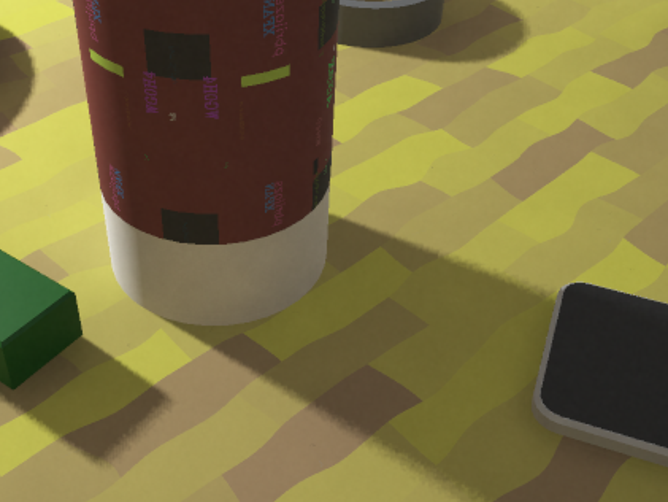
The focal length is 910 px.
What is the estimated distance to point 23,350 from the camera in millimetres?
307

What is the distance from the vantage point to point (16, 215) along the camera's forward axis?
38.4cm

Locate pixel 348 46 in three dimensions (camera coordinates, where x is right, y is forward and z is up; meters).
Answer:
(0.008, 0.508, 0.115)

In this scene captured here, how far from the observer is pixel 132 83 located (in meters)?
0.277

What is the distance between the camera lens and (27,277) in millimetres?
322

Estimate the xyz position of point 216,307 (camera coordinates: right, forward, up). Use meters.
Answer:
(-0.043, 0.334, -0.021)

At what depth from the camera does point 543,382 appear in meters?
0.316

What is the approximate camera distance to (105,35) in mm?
272

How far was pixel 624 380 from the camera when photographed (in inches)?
12.55

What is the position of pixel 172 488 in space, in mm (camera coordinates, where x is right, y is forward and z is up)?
(-51, 287, -74)

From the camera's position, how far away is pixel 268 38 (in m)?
0.269

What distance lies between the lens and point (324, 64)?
296mm

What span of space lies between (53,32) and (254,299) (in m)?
0.257
